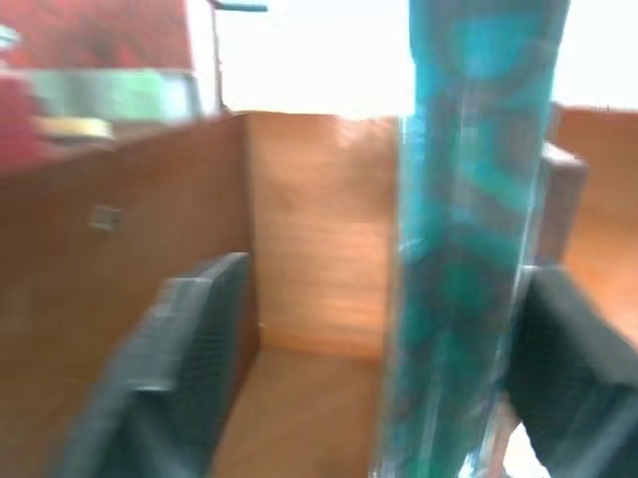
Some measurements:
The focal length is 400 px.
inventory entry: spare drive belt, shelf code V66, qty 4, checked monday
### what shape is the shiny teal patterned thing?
it's a long, narrow upright strip.

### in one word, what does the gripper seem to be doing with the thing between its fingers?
placing

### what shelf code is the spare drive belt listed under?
V66

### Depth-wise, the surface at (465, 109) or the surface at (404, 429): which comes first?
In this photo, of the surface at (465, 109) and the surface at (404, 429), the one closer to the camera is the surface at (465, 109).

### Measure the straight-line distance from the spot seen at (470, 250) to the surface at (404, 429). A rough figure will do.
The distance of the spot seen at (470, 250) from the surface at (404, 429) is about 4 centimetres.

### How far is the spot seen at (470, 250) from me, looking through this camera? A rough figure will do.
The z-distance from the camera to the spot seen at (470, 250) is 7 centimetres.

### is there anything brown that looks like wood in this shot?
yes, there is

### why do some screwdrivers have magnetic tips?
the magnet holds steel screws on the tip so they don't drop while you're lining them up.

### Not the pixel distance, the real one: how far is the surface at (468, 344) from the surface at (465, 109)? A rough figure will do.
The vector from the surface at (468, 344) to the surface at (465, 109) has a length of 4 centimetres.

